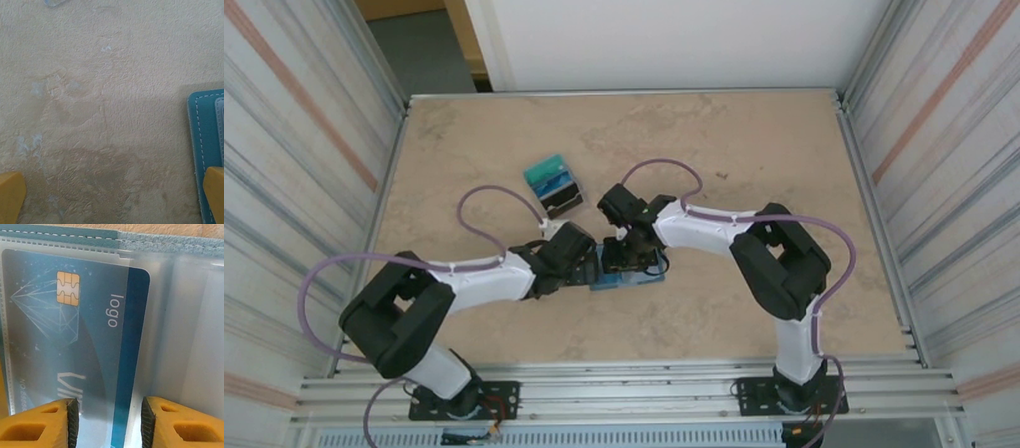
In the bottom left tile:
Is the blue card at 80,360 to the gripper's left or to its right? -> left
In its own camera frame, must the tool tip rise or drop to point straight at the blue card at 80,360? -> up
